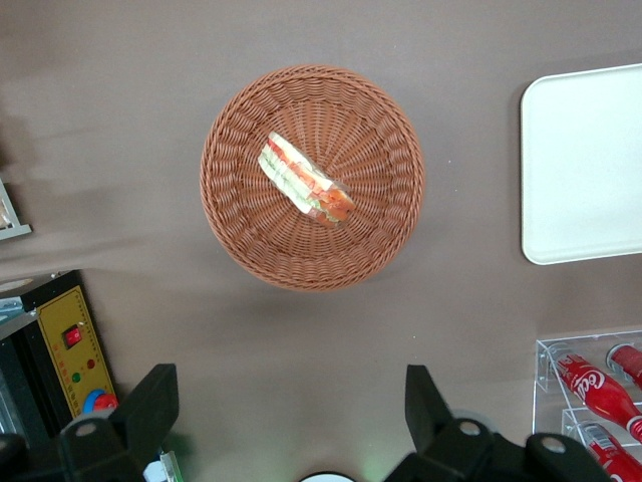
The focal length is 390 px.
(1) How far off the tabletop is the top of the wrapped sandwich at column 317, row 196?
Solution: It reaches 128 millimeters.
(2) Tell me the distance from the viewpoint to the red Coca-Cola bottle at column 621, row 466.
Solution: Looks like 503 millimeters.
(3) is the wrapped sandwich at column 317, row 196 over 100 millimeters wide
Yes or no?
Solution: No.
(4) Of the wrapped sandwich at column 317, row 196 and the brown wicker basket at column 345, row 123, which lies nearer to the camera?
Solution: The wrapped sandwich is nearer the lens.
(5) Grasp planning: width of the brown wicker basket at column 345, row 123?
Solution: I'd put it at 291 millimeters.
